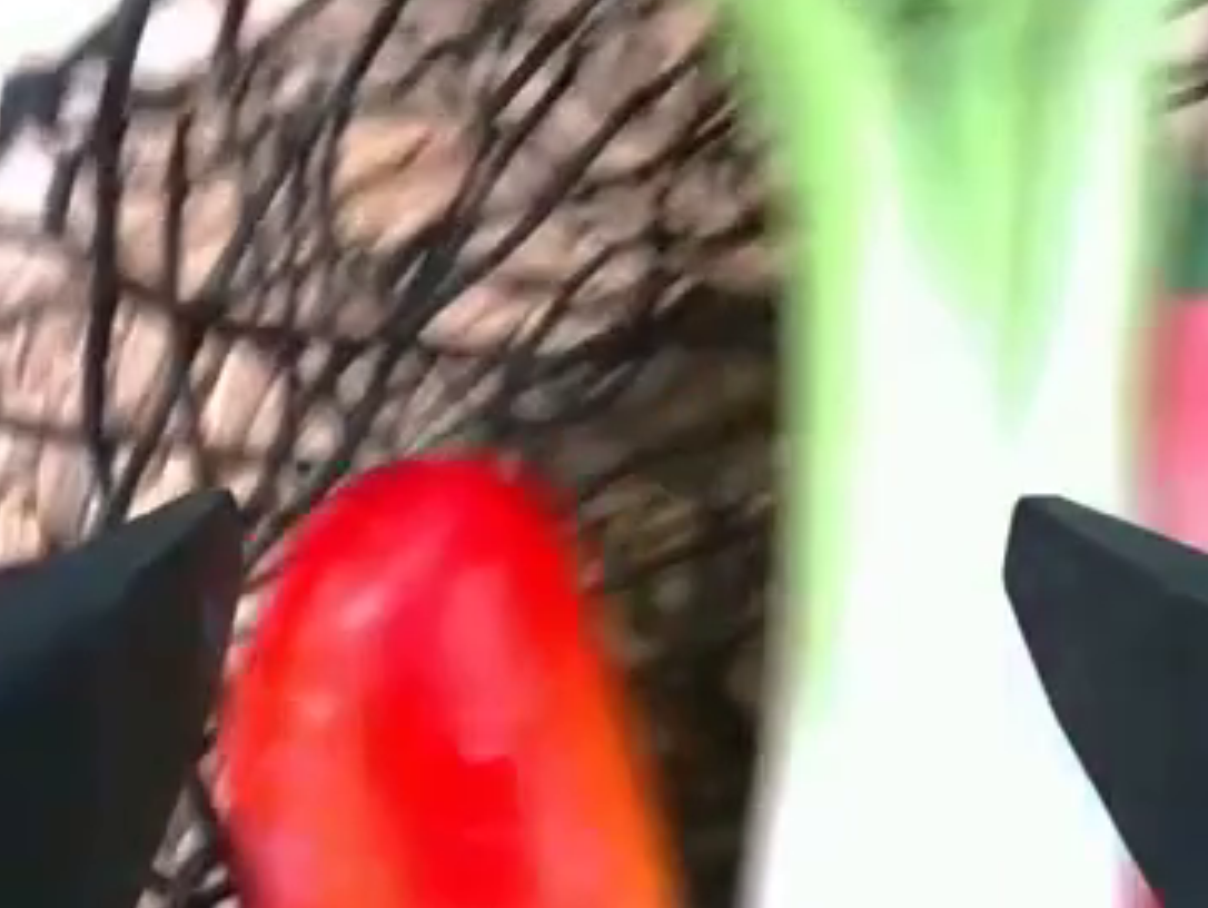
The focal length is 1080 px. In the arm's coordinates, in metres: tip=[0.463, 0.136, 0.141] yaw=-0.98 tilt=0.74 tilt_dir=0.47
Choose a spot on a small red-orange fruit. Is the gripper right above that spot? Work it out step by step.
Small red-orange fruit: pixel (442, 709)
Going straight down, the gripper lands at: (562, 617)
Offset right in the picture ≈ -0.018 m
Offset up in the picture ≈ -0.013 m
Picture right, in the arm's axes = (cos(yaw), sin(yaw)) = (cos(-0.98), sin(-0.98)) = (0.557, -0.830)
Picture up, in the arm's axes = (-sin(yaw), cos(yaw)) = (0.830, 0.557)
Move = offset right · picture right + offset up · picture up = -0.018 · (0.557, -0.830) + (-0.013) · (0.830, 0.557) = (-0.021, 0.008) m
Goal = tip + move = (0.463, 0.136) + (-0.021, 0.008) = (0.442, 0.144) m
Length of the move = √((-0.021)² + 0.008²) = 0.022 m
Lined up (within 0.02 m)? 0.022 ≥ 0.02, so no
